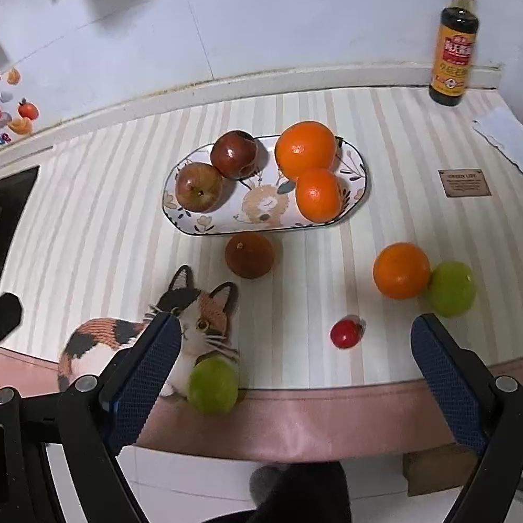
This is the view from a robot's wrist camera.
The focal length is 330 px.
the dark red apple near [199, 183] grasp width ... 6.0 cm
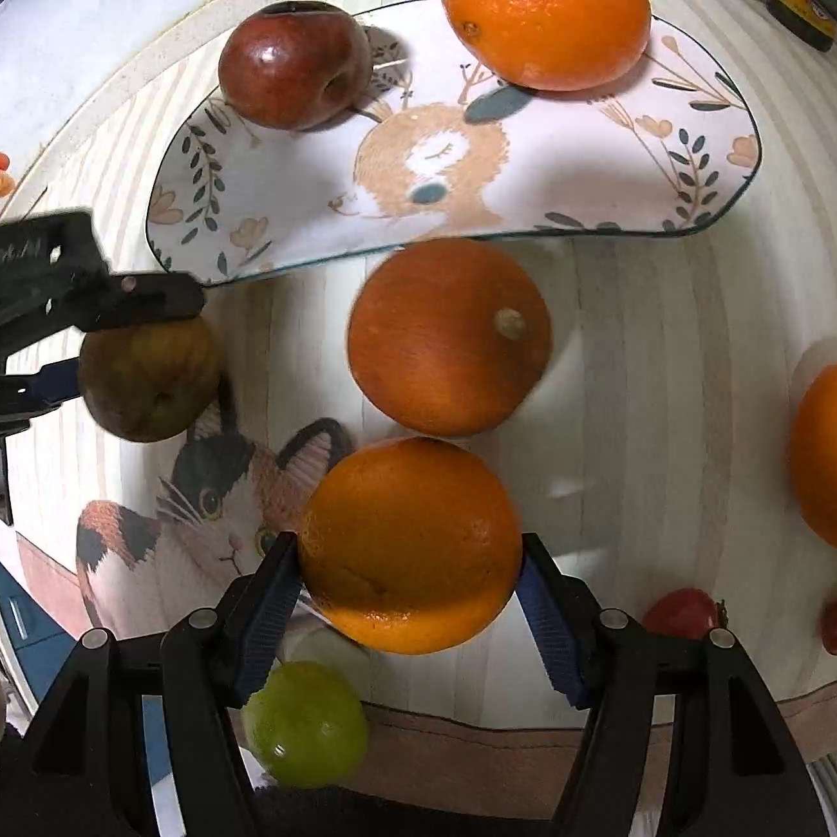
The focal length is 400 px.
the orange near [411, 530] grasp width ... 5.8 cm
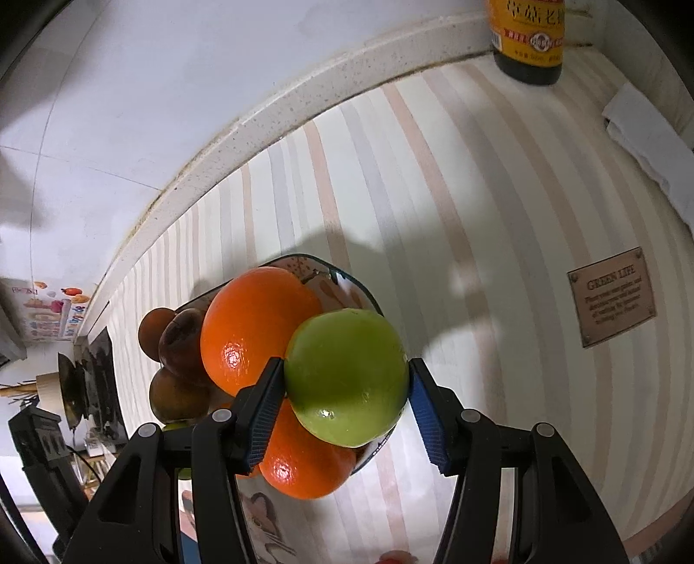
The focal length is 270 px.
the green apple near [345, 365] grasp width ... 4.8 cm
